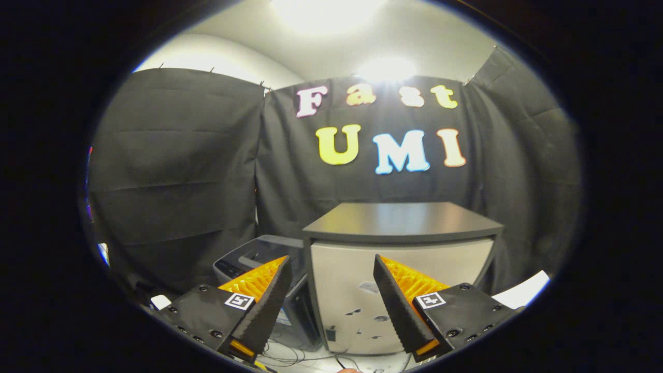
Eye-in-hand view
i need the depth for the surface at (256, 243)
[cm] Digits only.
71.2
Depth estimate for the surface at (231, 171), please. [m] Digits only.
1.035
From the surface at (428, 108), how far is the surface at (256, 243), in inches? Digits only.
57.4
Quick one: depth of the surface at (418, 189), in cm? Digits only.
98.9
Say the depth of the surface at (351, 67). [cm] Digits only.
205.4
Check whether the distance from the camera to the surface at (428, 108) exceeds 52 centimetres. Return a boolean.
true
